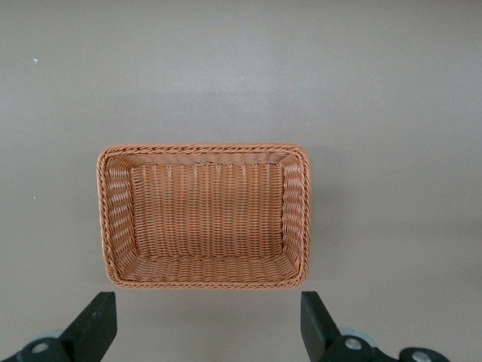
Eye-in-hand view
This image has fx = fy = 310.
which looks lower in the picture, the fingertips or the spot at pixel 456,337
The spot at pixel 456,337
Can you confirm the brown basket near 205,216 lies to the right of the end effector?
No
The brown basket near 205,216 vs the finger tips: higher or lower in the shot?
Higher
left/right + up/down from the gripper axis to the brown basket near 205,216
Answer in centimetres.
left: 3.2, down: 3.9
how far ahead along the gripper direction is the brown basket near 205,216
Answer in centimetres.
39.9
